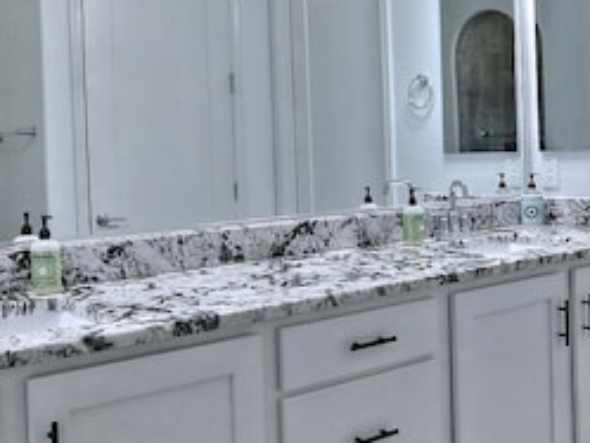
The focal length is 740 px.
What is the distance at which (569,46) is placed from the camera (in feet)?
8.43

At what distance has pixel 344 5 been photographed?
229 centimetres

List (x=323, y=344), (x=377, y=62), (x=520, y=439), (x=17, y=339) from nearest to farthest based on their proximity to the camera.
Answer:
1. (x=17, y=339)
2. (x=323, y=344)
3. (x=520, y=439)
4. (x=377, y=62)

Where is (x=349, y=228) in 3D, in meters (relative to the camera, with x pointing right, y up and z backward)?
(0.17, -0.02, -2.26)

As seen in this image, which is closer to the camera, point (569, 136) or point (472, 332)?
point (472, 332)

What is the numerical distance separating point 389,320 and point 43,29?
42.7 inches

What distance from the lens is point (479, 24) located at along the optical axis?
104 inches

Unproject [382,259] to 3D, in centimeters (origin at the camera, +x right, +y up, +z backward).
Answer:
(24, -10, -203)

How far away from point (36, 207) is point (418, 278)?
2.98 feet

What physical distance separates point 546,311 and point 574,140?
33.2 inches

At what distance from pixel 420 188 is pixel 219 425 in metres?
1.30

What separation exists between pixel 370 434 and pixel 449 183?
1.14 m

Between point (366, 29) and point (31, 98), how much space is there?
1.10 meters

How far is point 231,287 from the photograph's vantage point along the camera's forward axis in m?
1.66

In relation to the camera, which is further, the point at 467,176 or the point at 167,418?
the point at 467,176

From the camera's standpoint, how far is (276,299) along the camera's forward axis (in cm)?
150

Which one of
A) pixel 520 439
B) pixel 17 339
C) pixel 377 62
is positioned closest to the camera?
pixel 17 339

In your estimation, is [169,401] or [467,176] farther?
[467,176]

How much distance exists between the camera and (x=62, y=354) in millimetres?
1236

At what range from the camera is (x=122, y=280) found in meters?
1.82

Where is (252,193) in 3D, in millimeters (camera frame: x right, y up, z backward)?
(-120, 87, -2107)

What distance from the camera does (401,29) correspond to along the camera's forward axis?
2.44 meters

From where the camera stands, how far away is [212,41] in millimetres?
2041
